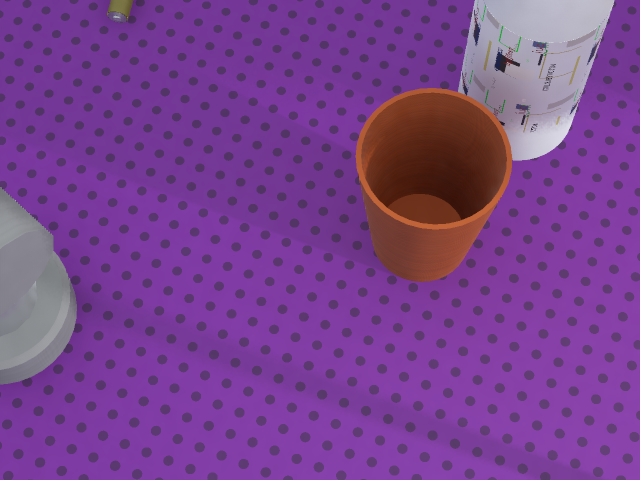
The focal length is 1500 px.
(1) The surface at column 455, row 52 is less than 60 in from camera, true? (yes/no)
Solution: Yes
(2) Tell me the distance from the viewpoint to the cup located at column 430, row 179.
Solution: The camera is 36.7 in from the cup located at column 430, row 179.
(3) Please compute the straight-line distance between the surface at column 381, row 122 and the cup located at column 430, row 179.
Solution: Looks like 3.5 in.
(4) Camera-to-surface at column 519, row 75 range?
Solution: Around 33.9 in.
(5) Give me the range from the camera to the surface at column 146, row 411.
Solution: The depth is 35.3 in.
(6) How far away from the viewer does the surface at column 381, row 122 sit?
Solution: Somewhere near 33.7 in.
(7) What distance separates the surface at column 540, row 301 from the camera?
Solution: Depth: 36.4 in.
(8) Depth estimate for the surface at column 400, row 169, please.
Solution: Close to 36.1 in.
